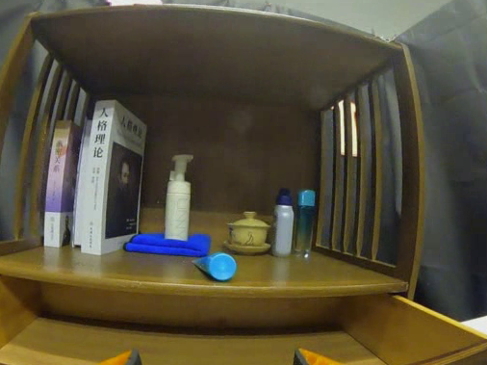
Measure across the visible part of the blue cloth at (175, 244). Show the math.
Physical size: about 13.9 cm
Opposite edges: (126, 244), (209, 245)
Size in pixels = sqrt((209 - 126)^2 + (245 - 244)^2) = 83 px
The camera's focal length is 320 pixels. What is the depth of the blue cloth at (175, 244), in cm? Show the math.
Depth = focal length * physical size / size in pixels = 320 * 13.9 / 83 = 53.6 cm
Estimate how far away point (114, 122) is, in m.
0.447
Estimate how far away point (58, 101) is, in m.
0.471
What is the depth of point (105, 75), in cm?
51.6
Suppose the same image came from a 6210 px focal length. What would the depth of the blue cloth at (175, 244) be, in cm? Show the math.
Depth = focal length * physical size / size in pixels = 6210 * 13.9 / 83 = 1040.0 cm
